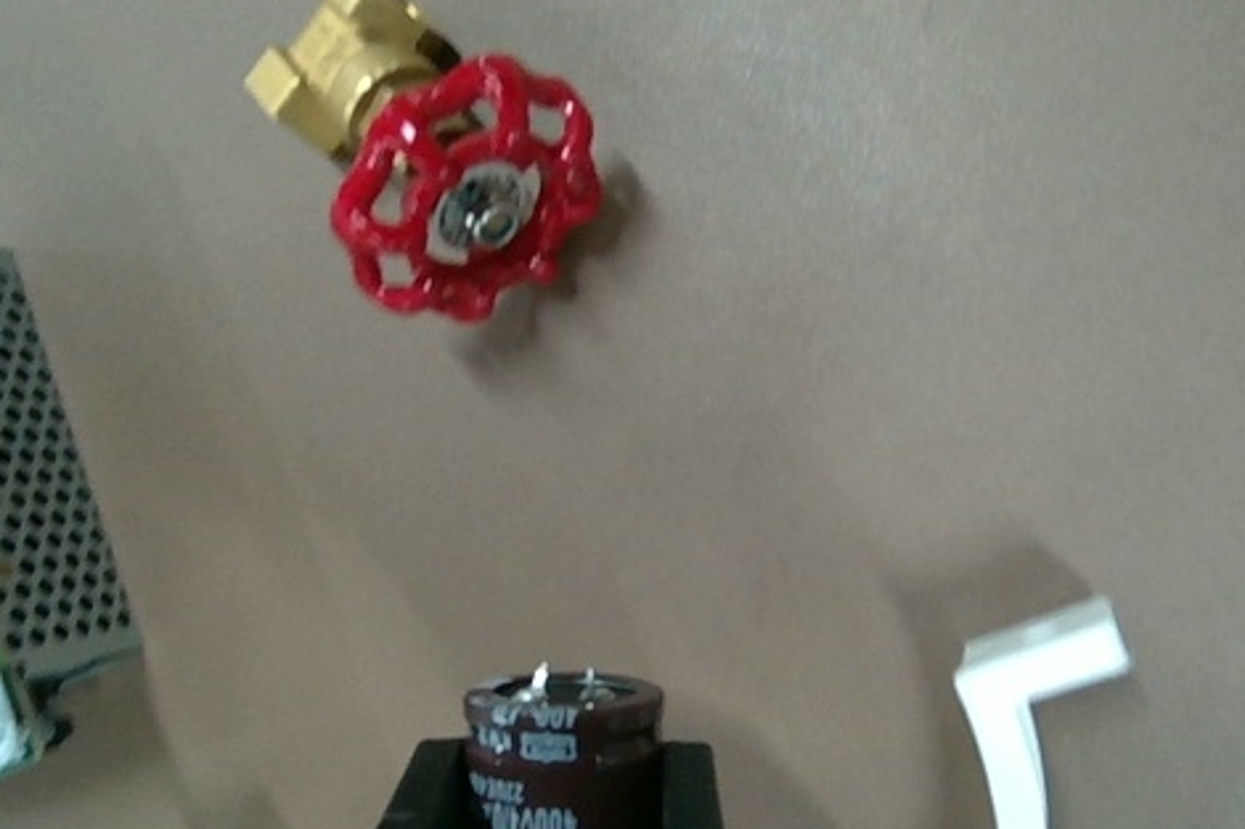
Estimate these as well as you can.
Q: Moving your eyes downward from the top of the picture, which do you hit first: the electrolytic capacitor or the red valve?
A: the red valve
Q: In pixel coordinates with the origin at the top-left and y increasing downward, which has the larger y value: the red valve or the electrolytic capacitor?
A: the electrolytic capacitor
